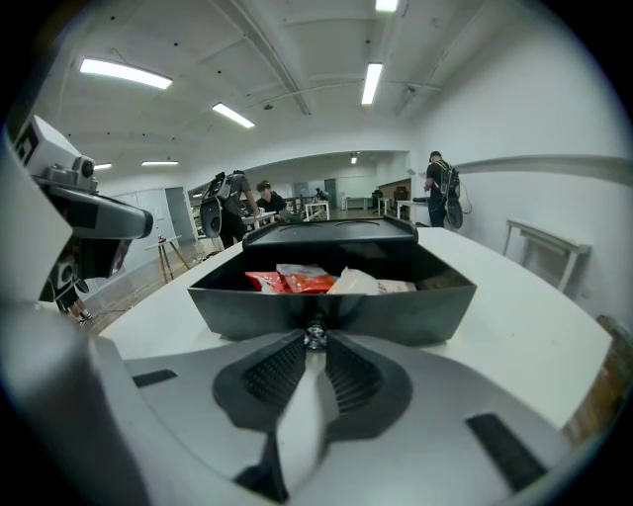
The point at (426, 215) is at a depth of 3.17 m.
A string stretched from the point at (408, 314) to the red packets at (292, 283) would measure 0.11 m.
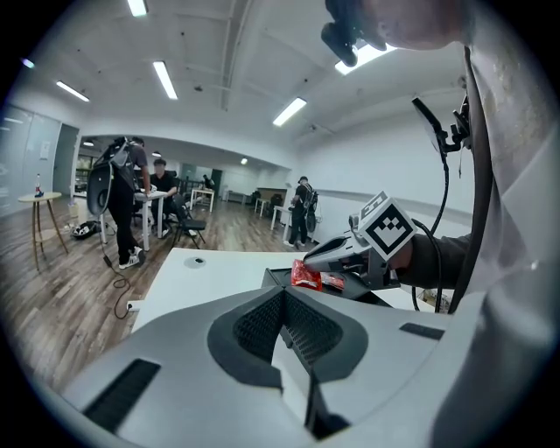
The red packet at (308, 276) is at a depth of 0.23 m.
A string stretched from the red packet at (308, 276) to the point at (313, 134) would measure 4.30 m.
